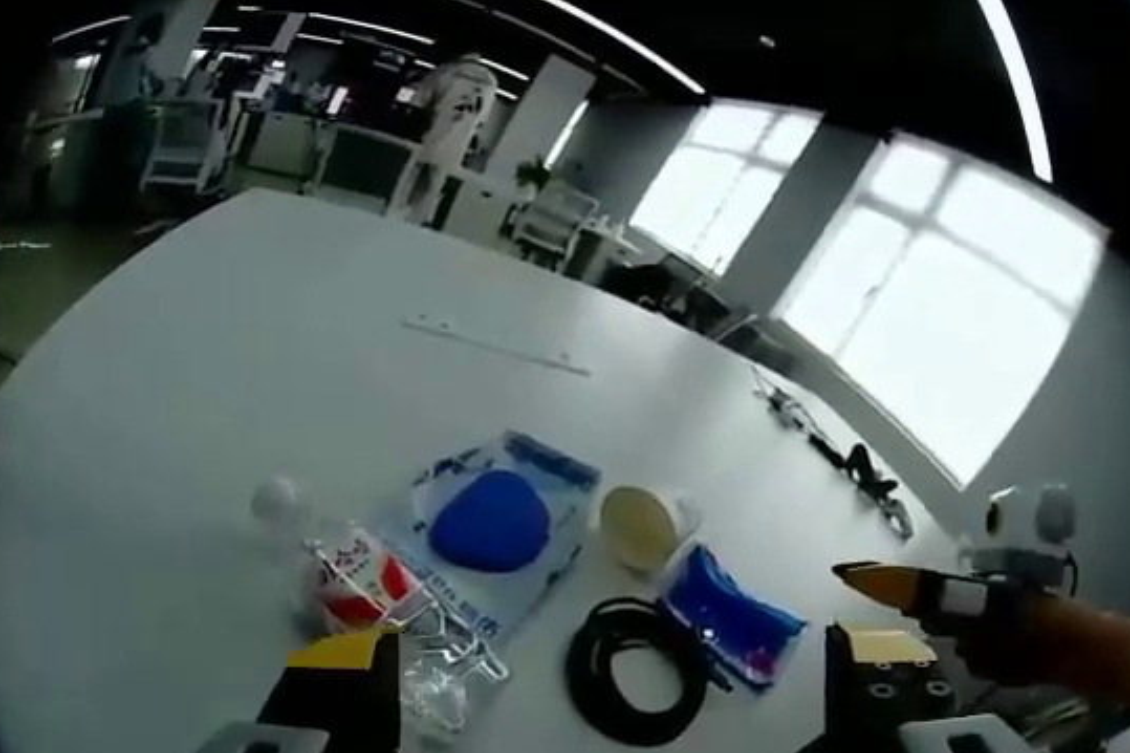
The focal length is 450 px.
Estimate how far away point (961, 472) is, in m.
1.723
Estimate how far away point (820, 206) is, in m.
2.477
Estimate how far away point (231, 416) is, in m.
0.261
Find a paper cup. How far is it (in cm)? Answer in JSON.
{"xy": [650, 525], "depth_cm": 35.6}
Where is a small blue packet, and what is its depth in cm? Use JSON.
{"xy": [745, 632], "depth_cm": 34.8}
